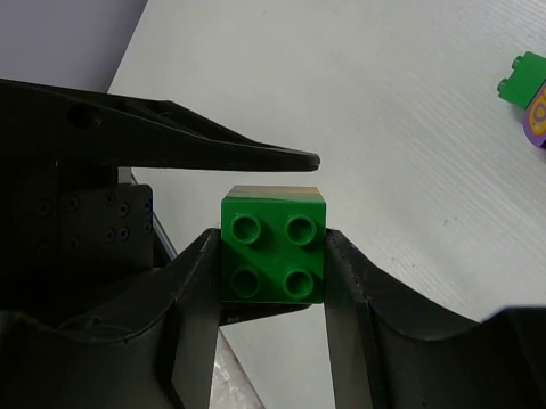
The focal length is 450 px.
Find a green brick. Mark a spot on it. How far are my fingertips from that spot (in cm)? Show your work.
Where the fingertips would meet: pixel (272, 237), depth ≈ 14.9 cm
Green brick: pixel (518, 90), depth ≈ 27.5 cm
Ahead = object depth - fingertip depth = 27.5 - 14.9 = 12.6 cm
Right of the fingertips ≈ 15.2 cm
Down from the fingertips ≈ -7.3 cm
Distance = sqrt(ahead^2 + right^2 + down^2) = sqrt(12.6^2 + 15.2^2 + (-7.3)^2) = 21.0 cm
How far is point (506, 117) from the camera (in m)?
0.306
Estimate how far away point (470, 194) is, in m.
0.320
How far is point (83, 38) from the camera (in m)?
0.662
